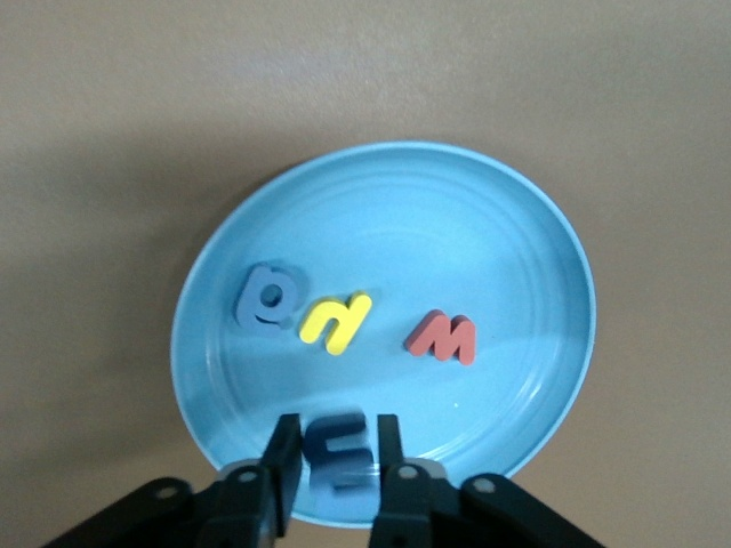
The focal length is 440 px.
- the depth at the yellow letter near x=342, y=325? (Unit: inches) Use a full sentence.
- From the lens, the yellow letter near x=342, y=325 is about 8.1 inches away.
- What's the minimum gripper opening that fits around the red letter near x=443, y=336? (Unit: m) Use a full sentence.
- The real width of the red letter near x=443, y=336 is roughly 0.023 meters.
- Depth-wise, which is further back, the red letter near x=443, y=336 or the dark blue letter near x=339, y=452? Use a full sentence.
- When the red letter near x=443, y=336 and the dark blue letter near x=339, y=452 are compared by camera distance, the farther is the red letter.
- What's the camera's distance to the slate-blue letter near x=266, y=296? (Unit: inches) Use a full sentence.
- Seen from the camera, the slate-blue letter near x=266, y=296 lies at a depth of 7.9 inches.
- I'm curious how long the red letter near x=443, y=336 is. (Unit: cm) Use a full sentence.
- The longest visible dimension of the red letter near x=443, y=336 is 3.3 centimeters.
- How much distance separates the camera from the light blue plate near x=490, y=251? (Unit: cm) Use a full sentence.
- The camera is separated from the light blue plate near x=490, y=251 by 21.3 centimeters.
